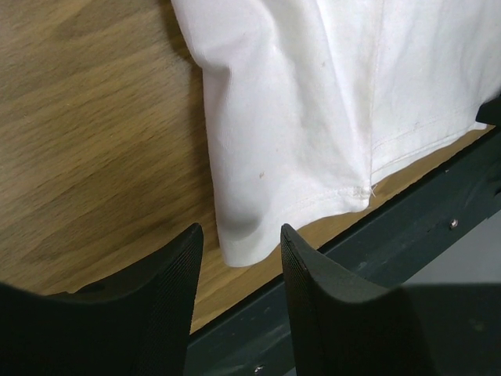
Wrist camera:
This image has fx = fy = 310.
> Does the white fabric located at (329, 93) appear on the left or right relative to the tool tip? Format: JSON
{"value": "right"}
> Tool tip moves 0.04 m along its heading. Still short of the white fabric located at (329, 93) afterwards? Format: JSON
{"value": true}
